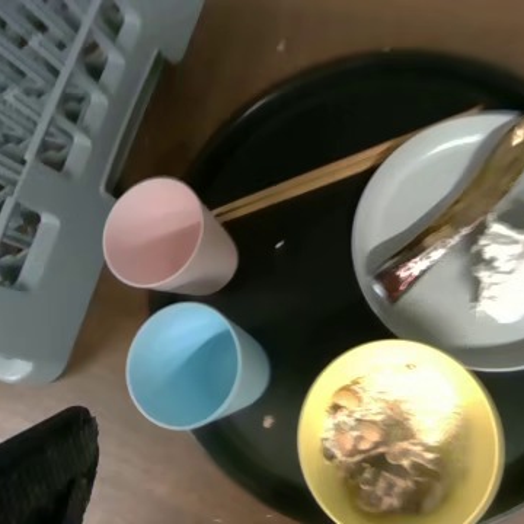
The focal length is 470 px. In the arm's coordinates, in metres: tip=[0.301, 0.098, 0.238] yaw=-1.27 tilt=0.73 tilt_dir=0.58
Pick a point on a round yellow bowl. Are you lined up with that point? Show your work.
Round yellow bowl: at (399, 435)
Where the gripper would land if lowered vertically: (406, 403)
Error right in the image: about -0.004 m
Error up in the image: about -0.021 m
Image right, in the arm's axes = (cos(yaw), sin(yaw)) = (cos(-1.27), sin(-1.27)) = (0.296, -0.955)
Image up, in the arm's axes = (-sin(yaw), cos(yaw)) = (0.955, 0.296)
Move = error right * image right + error up * image up = -0.004 * (0.296, -0.955) + (-0.021) * (0.955, 0.296) = (-0.021, -0.002) m
Target = tip + move = (0.301, 0.098) + (-0.021, -0.002) = (0.280, 0.096) m
Length of the move = sqrt((-0.021)^2 + (-0.002)^2) = 0.021 m
Lined up (within 0.02 m)? 0.021 >= 0.02, so no
